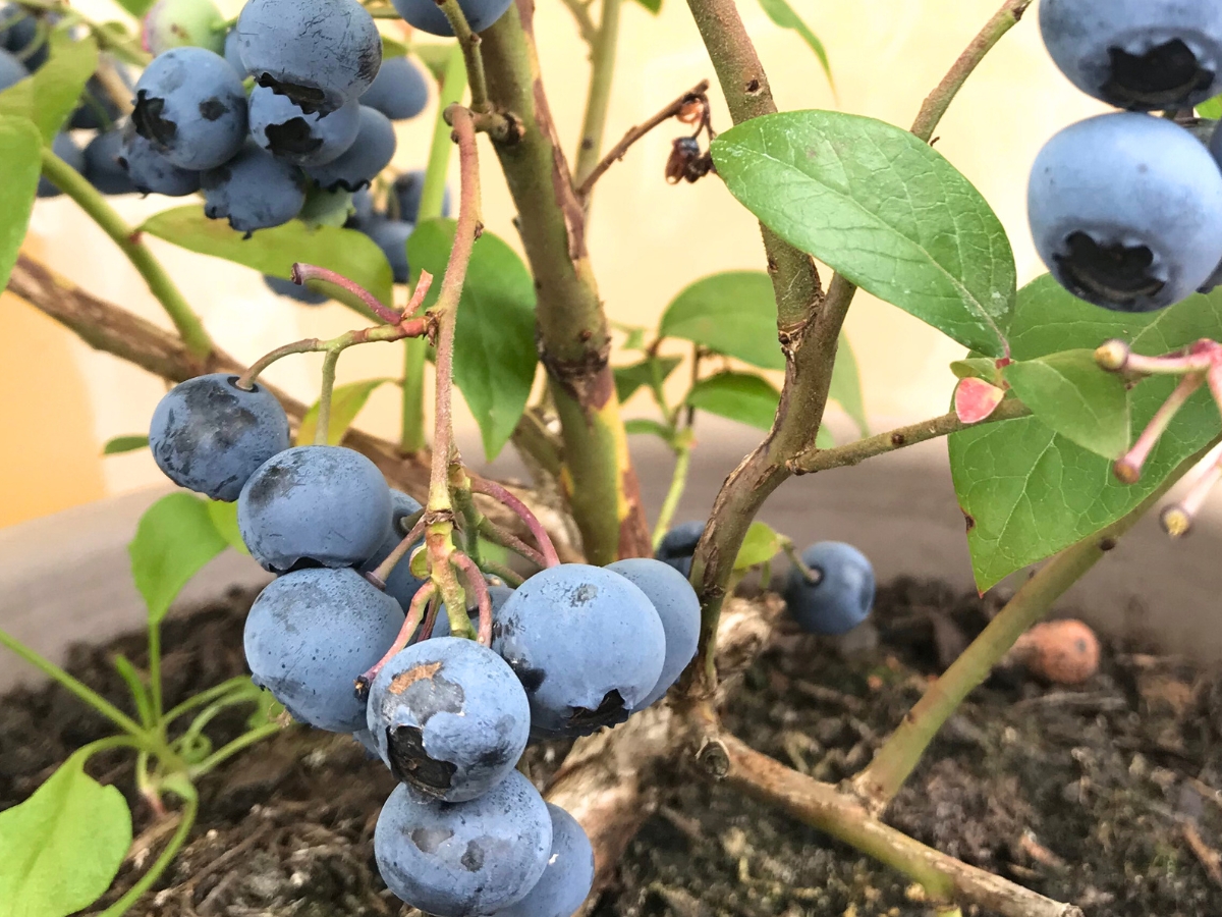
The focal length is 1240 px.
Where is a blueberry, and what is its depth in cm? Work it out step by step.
Position in the image: (1129, 211)
Edges: (1041, 152), (1214, 268)
Apparent size = sqrt((1214 - 1041)^2 + (268 - 152)^2) = 208 px
True size ≈ 1.4 cm
Depth = focal length * true size / apparent size = 1240 * 1.4 / 208 = 8.3 cm
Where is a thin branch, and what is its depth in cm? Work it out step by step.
Position in the image: (639, 136)
Edges: (576, 187), (709, 81)
Apparent size = sqrt((709 - 576)^2 + (187 - 81)^2) = 170 px
True size ≈ 2.1 cm
Depth = focal length * true size / apparent size = 1240 * 2.1 / 170 = 15.3 cm
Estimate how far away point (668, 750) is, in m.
0.176
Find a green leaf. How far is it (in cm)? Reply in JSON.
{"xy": [1067, 475], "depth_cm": 12.1}
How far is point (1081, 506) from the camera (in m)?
0.119
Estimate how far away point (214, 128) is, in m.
0.148
